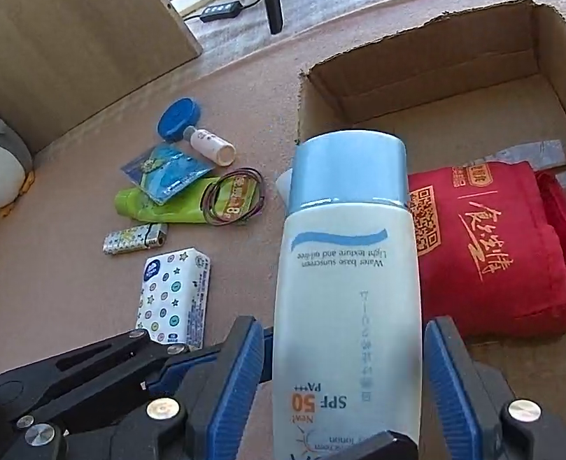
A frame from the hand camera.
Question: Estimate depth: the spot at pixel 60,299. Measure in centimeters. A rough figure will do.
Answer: approx. 44 cm

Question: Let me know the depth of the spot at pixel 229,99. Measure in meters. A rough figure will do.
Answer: approx. 0.42 m

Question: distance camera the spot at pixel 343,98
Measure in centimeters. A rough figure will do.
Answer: approx. 29 cm

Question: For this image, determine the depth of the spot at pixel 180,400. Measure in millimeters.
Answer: approx. 92 mm

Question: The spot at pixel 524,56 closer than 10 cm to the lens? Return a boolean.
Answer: false

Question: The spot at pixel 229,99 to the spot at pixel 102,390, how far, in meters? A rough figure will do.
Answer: approx. 0.34 m

